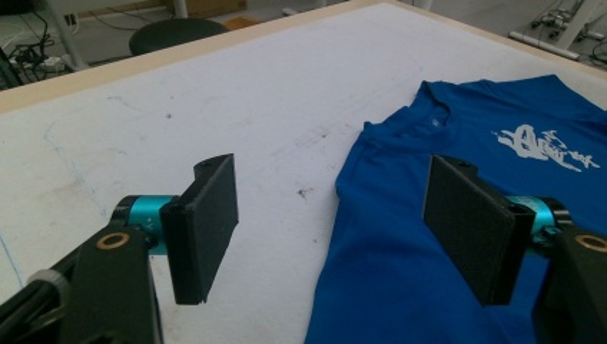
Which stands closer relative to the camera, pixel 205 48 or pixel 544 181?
pixel 544 181

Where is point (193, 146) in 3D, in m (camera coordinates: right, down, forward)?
(-0.097, -0.022, 0.273)

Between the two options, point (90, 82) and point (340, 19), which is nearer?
point (90, 82)

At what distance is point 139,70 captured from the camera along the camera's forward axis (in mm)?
355

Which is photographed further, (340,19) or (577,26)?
(577,26)

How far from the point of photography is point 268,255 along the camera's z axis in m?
0.205

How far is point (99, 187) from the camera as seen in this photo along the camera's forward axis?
232 millimetres

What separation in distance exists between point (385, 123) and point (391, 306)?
18.7 centimetres

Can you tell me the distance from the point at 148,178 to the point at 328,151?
15.2 cm

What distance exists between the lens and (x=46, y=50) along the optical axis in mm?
1521

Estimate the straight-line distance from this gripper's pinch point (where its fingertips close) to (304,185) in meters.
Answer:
0.141

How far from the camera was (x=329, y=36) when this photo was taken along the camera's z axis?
472 mm

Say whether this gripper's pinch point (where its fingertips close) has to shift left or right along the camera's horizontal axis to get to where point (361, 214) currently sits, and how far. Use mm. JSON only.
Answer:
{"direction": "right", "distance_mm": 31}

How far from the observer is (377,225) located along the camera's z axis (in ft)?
0.702

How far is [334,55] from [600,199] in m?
0.326

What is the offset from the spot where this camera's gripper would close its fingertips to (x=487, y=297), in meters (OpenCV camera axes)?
(0.035, 0.028, -0.037)

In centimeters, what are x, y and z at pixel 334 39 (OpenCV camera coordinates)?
(4.6, -20.0, 46.8)

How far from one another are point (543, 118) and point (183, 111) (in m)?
0.397

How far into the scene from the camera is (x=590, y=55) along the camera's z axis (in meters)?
2.198

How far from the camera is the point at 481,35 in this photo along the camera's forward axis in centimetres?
54.3

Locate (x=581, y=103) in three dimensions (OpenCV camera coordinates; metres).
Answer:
(0.344, -0.084, 0.381)

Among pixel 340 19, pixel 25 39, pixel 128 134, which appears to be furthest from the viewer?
pixel 25 39

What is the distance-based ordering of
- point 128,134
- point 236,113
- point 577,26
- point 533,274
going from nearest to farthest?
1. point 533,274
2. point 128,134
3. point 236,113
4. point 577,26

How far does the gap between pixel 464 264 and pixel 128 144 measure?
0.272m

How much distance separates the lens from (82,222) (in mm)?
210

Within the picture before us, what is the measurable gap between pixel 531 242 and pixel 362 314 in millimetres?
130

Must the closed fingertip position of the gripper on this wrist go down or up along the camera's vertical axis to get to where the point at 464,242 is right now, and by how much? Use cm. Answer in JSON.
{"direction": "down", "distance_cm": 1.8}
